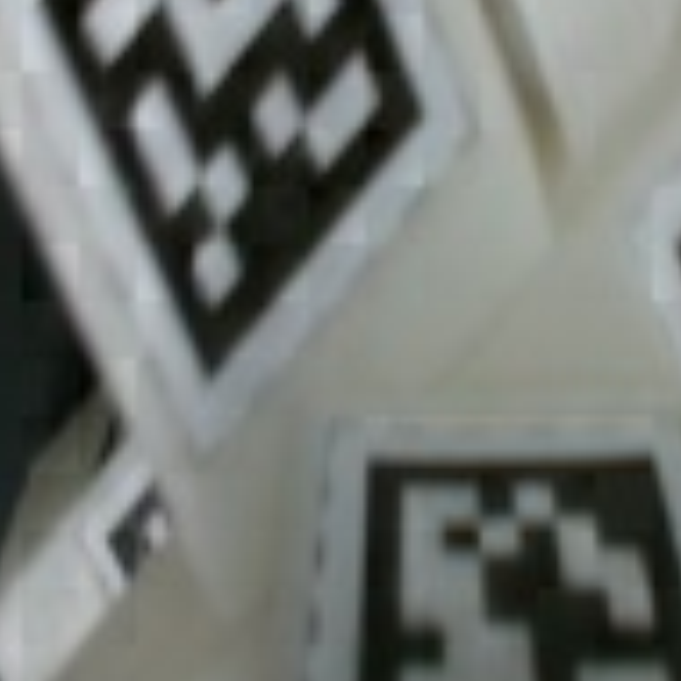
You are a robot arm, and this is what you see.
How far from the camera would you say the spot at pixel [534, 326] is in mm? ~83 mm
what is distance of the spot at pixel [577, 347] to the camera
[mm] ~83 mm
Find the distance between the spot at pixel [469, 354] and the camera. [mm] ~83 mm
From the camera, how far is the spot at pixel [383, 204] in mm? ~83 mm
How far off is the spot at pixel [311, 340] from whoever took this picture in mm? ~84 mm
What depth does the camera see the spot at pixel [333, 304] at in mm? ~83 mm
